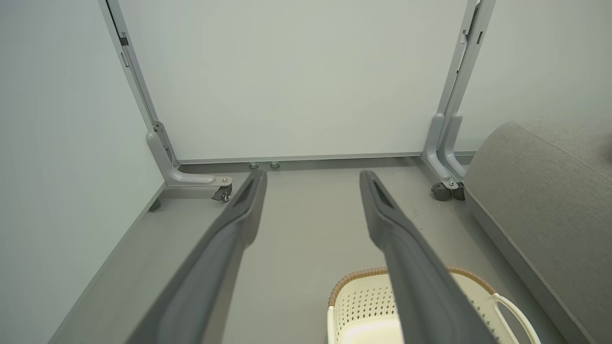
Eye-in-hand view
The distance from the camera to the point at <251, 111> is 77.5 centimetres.
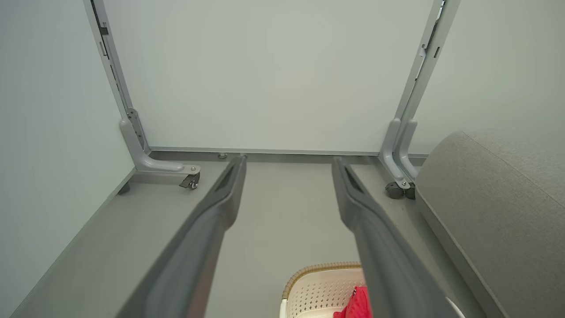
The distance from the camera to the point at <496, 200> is 43.3 centimetres.
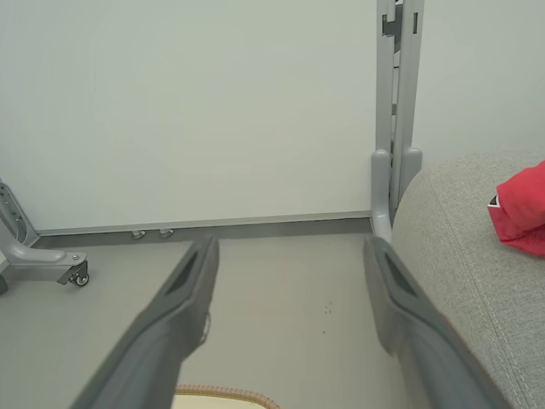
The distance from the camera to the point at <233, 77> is 75.9 centimetres.
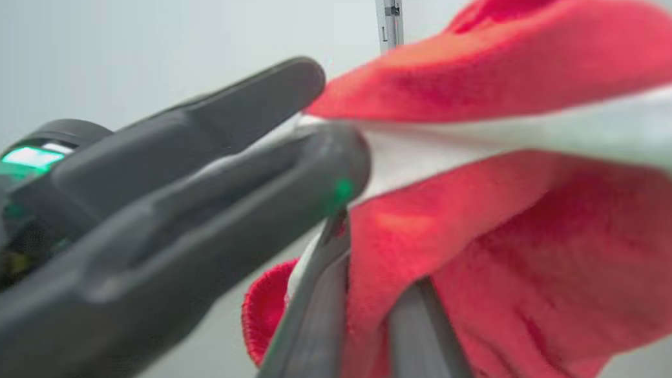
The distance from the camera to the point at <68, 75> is 49.8 centimetres.
